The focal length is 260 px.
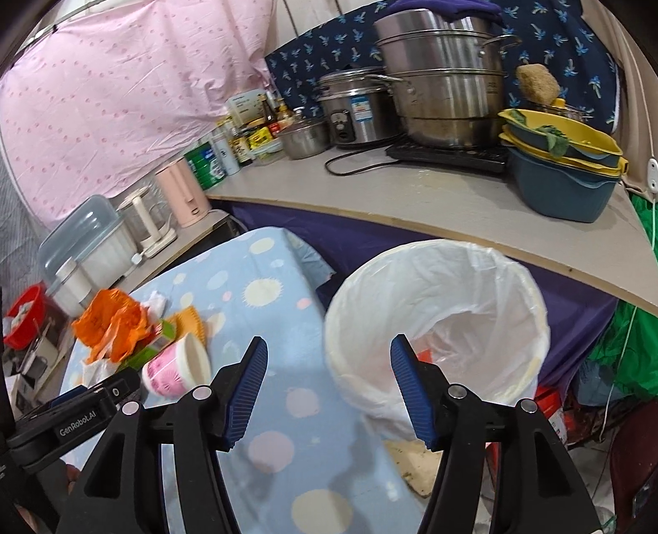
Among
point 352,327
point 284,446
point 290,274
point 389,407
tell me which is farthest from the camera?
point 290,274

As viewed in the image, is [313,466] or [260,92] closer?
[313,466]

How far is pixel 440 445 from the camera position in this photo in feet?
0.19

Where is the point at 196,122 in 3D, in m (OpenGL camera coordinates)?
(-0.588, 0.653, -0.922)

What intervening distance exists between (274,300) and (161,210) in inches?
31.01

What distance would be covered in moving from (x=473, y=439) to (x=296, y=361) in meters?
0.26

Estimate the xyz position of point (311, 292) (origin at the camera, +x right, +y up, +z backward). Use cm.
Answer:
(-2.6, -3.7, -37.9)

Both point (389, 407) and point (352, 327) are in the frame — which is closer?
point (389, 407)

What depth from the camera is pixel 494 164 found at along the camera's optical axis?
38.7 cm

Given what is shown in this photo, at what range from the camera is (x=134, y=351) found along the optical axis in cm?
29.9

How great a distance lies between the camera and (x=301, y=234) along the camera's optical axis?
0.76m

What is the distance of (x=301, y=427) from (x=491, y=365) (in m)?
0.29

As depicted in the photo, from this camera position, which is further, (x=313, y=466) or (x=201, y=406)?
(x=313, y=466)

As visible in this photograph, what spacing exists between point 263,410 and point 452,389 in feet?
0.77

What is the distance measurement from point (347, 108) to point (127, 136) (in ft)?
2.77

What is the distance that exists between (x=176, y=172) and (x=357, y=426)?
874 millimetres

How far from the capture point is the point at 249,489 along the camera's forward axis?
17.1 centimetres

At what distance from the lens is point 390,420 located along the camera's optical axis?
205 mm

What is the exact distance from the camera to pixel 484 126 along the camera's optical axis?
40.5 centimetres

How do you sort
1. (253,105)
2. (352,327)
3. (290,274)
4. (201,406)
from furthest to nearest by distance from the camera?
(253,105), (290,274), (352,327), (201,406)

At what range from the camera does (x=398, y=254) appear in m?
0.35

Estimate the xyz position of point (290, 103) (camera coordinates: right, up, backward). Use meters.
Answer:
(-0.193, 0.829, -1.120)

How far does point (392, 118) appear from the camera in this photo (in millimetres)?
675
